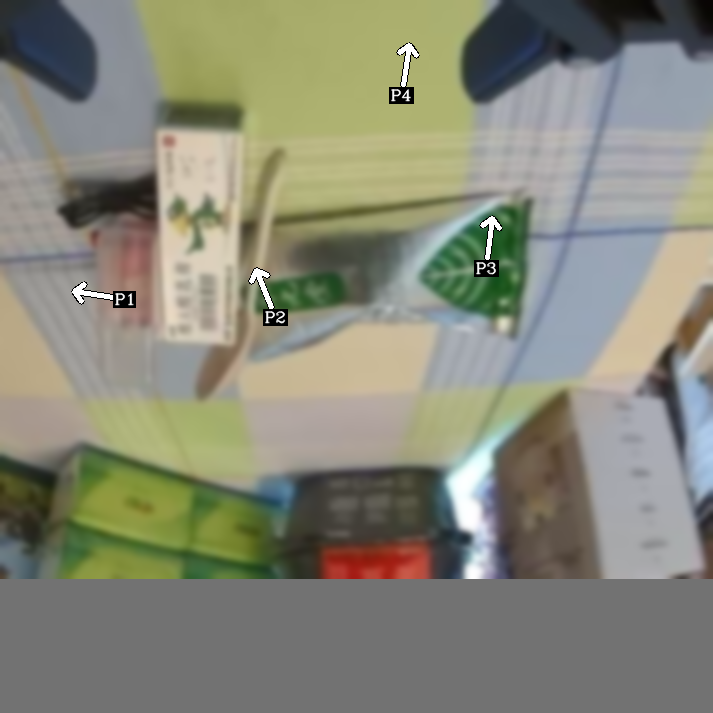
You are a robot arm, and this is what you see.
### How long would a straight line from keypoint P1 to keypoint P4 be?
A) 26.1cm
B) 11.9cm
A) 26.1cm

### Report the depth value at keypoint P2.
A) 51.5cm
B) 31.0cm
B) 31.0cm

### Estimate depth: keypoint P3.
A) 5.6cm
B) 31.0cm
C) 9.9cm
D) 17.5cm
B) 31.0cm

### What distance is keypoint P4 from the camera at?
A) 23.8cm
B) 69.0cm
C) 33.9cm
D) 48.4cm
A) 23.8cm

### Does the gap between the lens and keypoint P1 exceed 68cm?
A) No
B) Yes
A) No

